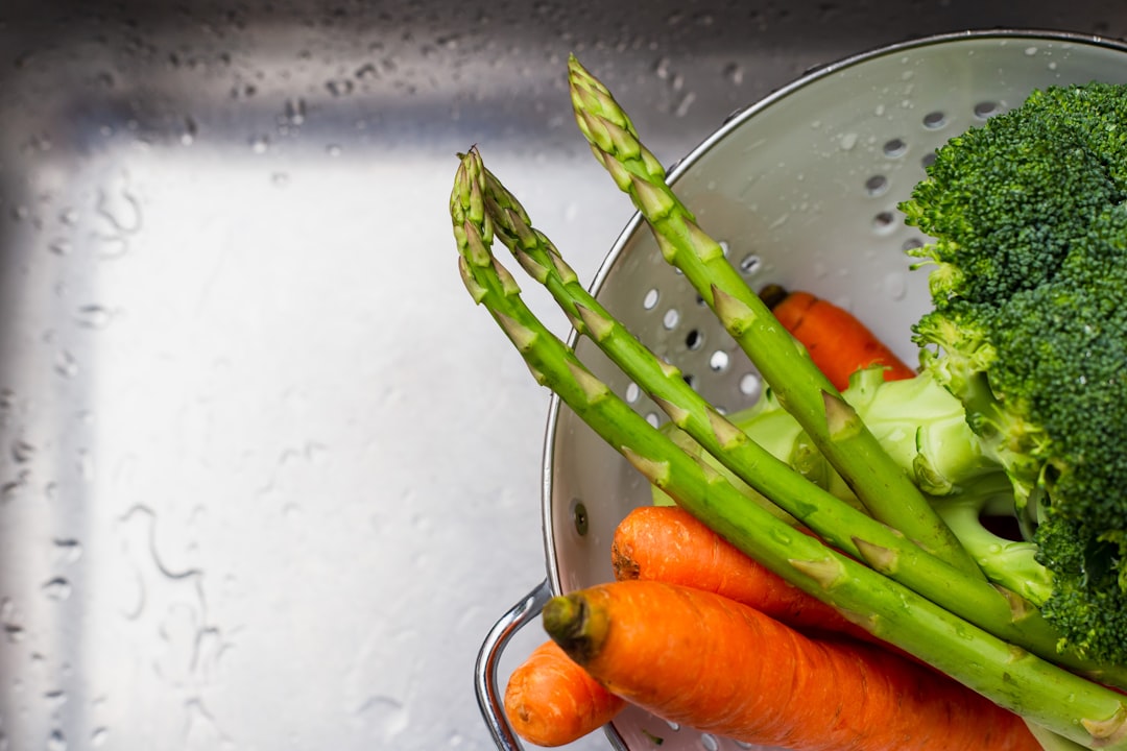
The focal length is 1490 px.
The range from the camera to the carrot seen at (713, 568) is 38.8 centimetres.
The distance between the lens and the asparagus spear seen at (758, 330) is 36.6 centimetres.
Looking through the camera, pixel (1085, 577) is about 35.9 centimetres away.
